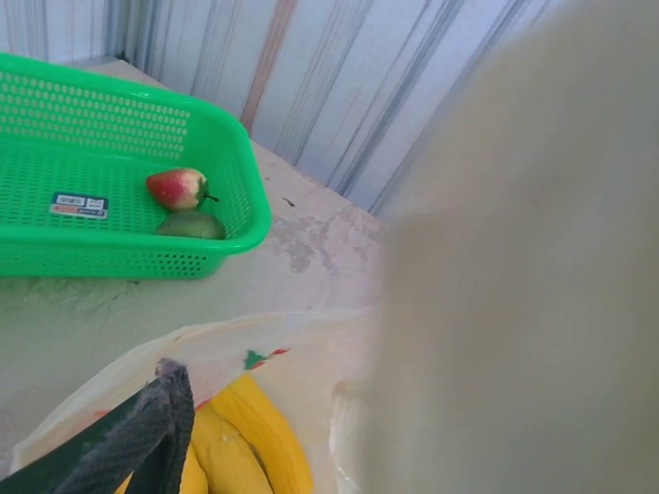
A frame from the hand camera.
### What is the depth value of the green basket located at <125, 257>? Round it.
15 in

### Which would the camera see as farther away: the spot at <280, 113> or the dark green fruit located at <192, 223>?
the spot at <280, 113>

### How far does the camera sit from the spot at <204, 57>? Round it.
28 in

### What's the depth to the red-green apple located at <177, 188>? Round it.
19 in

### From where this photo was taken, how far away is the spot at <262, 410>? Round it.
14 in

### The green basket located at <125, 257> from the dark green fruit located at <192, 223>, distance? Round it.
3 in

